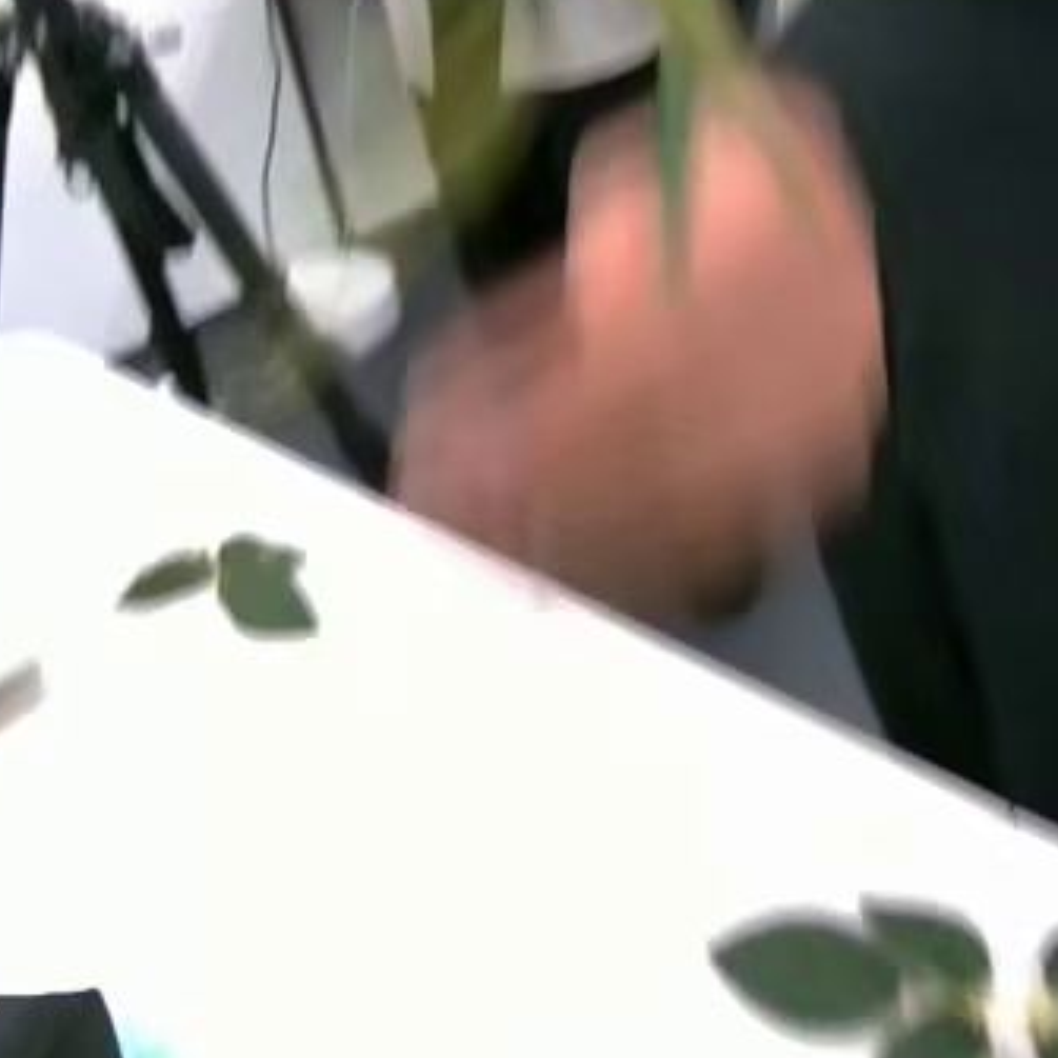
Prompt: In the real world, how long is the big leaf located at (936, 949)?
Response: About 4.4 centimeters.

